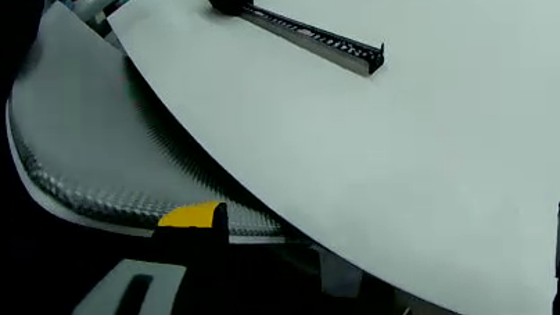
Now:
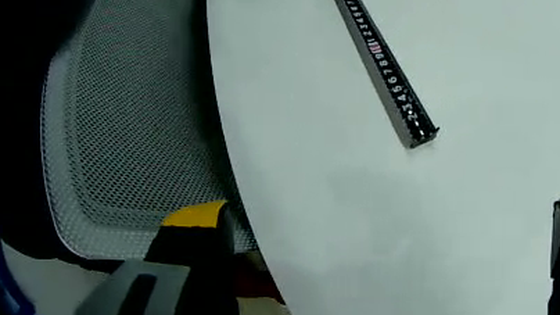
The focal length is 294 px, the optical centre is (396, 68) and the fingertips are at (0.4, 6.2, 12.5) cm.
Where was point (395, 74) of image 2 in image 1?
[330, 37]
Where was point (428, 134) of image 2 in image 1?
[378, 56]
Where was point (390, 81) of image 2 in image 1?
[328, 43]
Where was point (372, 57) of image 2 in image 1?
[304, 38]
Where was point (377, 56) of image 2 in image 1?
[309, 35]
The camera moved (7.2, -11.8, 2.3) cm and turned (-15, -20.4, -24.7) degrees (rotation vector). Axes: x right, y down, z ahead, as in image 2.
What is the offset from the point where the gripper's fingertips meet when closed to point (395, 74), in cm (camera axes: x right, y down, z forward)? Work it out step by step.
In image 1: (330, 37)
Lens distortion: small
Without the rotation = (330, 37) rotated by (15, 20.4, 24.7) degrees = (470, -47)
Disparity in y = -47 − 74 = -121 px
Pixels from centre = -47 − 68 = -115 px
Depth = (focal length × move down − pixels from centre × move ahead) ÷ disparity = (294 × (-11.8) − (-115) × 2.3) ÷ (-121) = (-3469.2 − (-264.5)) ÷ (-121) = -3204.7 ÷ (-121) = 26.5 cm
Right of the camera = (x − centre x) × depth ÷ focal length = (395 − 396) × 26.5 ÷ 294 = -0.1 cm
Down from the camera = (y − centre y) × depth ÷ focal length = (74 − 68) × 26.5 ÷ 294 = 0.5 cm
Offset = (right, down, depth) − fingertips = (-0.1, 0.5, 26.5) − (0.4, 6.2, 12.5) = (-0.5, -5.7, 14.0) cm
Between the fingers? no
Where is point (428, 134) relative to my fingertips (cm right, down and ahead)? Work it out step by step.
In image 1: (378, 56)
Lens distortion: small
Without the rotation = (378, 56) rotated by (15, 20.4, 24.7) degrees = (510, -8)
Disparity in y = -8 − 134 = -142 px
Pixels from centre = -8 − 68 = -76 px
Depth = (focal length × move down − pixels from centre × move ahead) ÷ disparity = (294 × (-11.8) − (-76) × 2.3) ÷ (-142) = (-3469.2 − (-174.8)) ÷ (-142) = -3294.4 ÷ (-142) = 23.2 cm
Right of the camera ≈ 2.6 cm
Down from the camera ≈ 5.4 cm
Offset = (right, down, depth) − fingertips = (2.6, 5.4, 23.2) − (0.4, 6.2, 12.5) = (2.2, -0.8, 10.7) cm
Between the fingers? no
